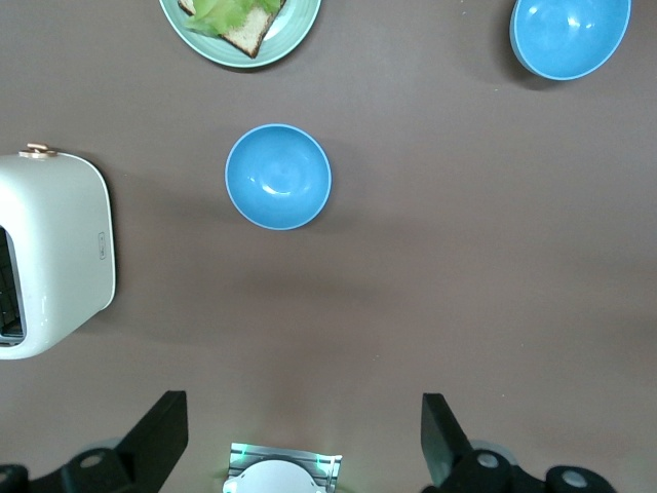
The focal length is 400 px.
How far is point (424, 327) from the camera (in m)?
0.63
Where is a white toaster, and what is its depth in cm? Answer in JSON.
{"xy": [58, 281], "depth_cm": 45.8}
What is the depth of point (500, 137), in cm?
54.6
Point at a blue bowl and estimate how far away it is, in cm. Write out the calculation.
Location: (277, 166)
Edges: (225, 177), (331, 177)
Size in pixels = 331 - 225 = 106 px
Actual size ≈ 13.6 cm
Distance from the camera = focal length · actual size / size in pixels = 400 · 13.6 / 106 = 51.3 cm
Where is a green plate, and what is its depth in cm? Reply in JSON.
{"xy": [293, 23], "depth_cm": 49.3}
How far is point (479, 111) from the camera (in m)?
0.54
